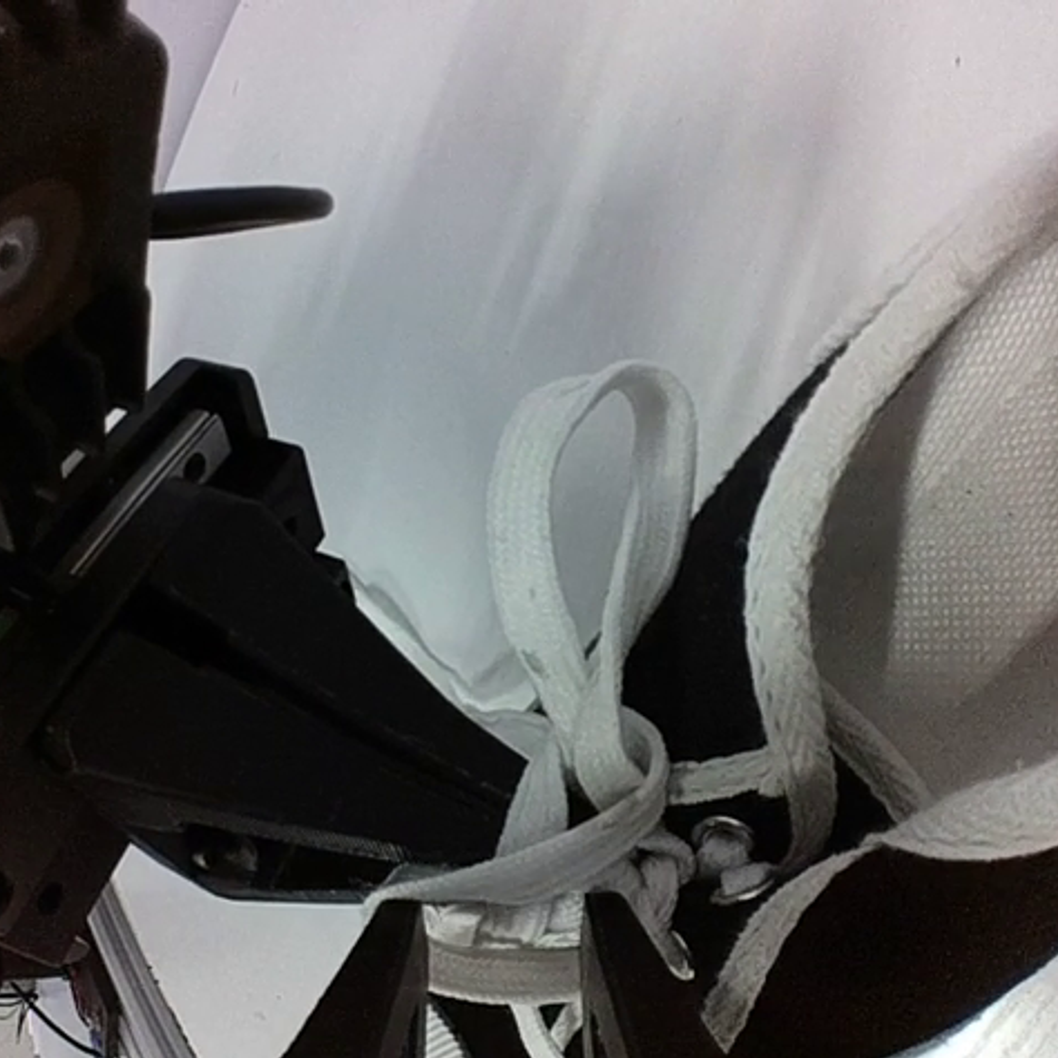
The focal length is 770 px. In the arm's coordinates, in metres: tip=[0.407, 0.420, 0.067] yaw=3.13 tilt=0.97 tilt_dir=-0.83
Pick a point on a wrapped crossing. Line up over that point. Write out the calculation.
Wrapped crossing: pixel (650, 831)
Going straight down, the gripper lands at: (503, 928)
Gap right in the picture ≈ 0.016 m
Gap up in the picture ≈ 0.014 m
Picture right, in the arm's axes = (cos(yaw), sin(yaw)) = (cos(3.13), sin(3.13)) = (-1.000, 0.012)
Picture up, in the arm's axes = (-sin(yaw), cos(yaw)) = (-0.012, -1.000)
Move = gap right * picture right + gap up * picture up = 0.016 * (-1.000, 0.012) + 0.014 * (-0.012, -1.000) = (-0.016, -0.014) m
New position = tip + move = (0.407, 0.420) + (-0.016, -0.014) = (0.391, 0.406) m
Distance to move = sqrt((-0.016)^2 + (-0.014)^2) = 0.021 m
Lined up before moving (within 0.02 m)? 0.021 >= 0.02, so no
